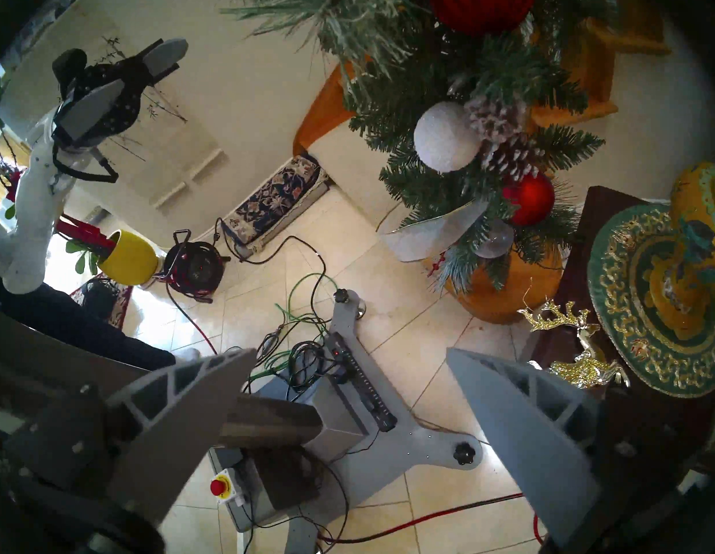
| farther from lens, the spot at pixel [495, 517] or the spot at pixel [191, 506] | the spot at pixel [191, 506] |
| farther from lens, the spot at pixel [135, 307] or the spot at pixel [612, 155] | the spot at pixel [135, 307] |
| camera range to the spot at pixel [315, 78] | 143 cm |
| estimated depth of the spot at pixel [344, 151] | 149 cm |
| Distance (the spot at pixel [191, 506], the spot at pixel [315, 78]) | 223 cm |
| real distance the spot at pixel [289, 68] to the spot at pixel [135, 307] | 191 cm |
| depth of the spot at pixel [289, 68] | 132 cm |
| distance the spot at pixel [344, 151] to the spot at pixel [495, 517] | 167 cm |
